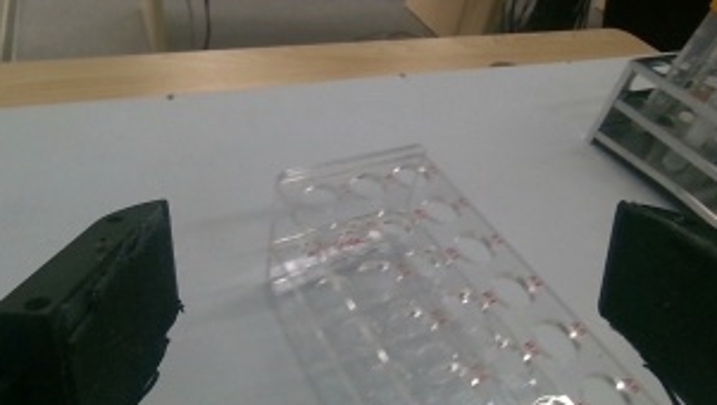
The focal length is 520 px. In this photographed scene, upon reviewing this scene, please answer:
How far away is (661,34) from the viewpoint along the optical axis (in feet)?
4.398

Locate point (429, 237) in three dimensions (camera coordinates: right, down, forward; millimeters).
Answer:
(30, 15, 220)

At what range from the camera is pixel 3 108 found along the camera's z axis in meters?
0.336

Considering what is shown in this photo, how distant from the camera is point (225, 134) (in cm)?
35.8

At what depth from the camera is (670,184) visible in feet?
1.243

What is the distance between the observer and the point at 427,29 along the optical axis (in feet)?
7.618

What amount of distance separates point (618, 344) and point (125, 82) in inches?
15.78

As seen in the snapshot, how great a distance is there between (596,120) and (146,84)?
0.368m

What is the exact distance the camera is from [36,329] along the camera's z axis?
0.195 feet

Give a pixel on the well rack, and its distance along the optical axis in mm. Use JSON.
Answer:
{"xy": [449, 315], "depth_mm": 190}

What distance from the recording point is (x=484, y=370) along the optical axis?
17.6 cm

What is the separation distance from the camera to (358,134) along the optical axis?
0.386 meters

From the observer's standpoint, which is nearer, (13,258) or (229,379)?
(229,379)

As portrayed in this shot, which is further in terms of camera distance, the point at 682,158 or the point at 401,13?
the point at 401,13

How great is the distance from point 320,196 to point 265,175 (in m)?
0.120

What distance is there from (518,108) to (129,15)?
1.916 m

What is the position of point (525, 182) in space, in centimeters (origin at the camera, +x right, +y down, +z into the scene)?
(11.9, -1.4, 37.9)

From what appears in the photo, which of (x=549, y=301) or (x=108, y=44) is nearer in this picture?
(x=549, y=301)
